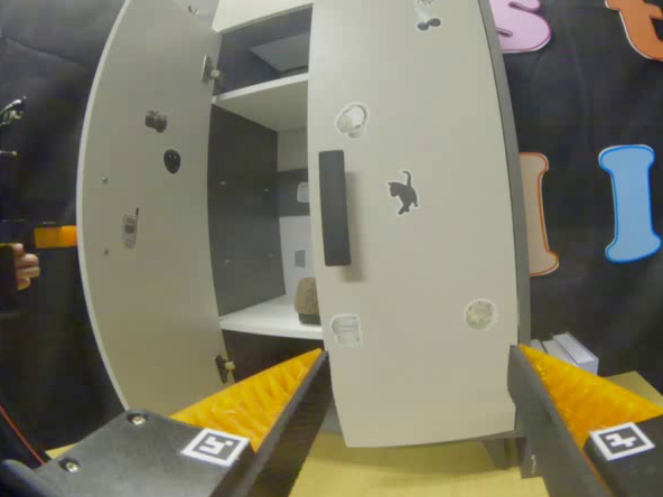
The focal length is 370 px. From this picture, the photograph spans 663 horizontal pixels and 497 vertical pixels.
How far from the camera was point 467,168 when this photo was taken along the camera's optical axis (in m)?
0.401

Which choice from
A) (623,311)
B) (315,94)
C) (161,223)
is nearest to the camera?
(315,94)

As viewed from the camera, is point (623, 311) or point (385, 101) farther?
point (623, 311)

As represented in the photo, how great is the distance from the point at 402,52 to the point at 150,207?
0.424m

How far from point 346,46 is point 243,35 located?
0.358 meters

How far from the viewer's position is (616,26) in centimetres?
51.2

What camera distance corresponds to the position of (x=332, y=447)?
1.985 feet

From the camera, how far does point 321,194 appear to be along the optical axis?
1.229 feet

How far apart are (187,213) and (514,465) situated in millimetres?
709

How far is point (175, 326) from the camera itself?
509 mm

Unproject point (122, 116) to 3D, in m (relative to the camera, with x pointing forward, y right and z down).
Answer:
(0.407, -0.304, -0.186)

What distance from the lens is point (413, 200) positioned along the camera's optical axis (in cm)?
40.3

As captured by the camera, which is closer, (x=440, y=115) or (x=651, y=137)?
(x=440, y=115)

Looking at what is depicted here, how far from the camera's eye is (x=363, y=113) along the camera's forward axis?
1.291 ft

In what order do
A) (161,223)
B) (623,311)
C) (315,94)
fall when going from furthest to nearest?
(623,311) > (161,223) > (315,94)

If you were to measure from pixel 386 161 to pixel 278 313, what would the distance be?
40.7cm

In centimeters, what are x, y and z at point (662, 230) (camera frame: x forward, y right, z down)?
(58.0, 76.9, -2.1)

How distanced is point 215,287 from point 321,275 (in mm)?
300

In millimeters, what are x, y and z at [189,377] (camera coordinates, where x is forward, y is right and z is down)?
(515, -238, 237)

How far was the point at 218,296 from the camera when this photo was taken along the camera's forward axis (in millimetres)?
633

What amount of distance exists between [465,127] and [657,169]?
2.001 ft

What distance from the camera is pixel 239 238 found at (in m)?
0.703
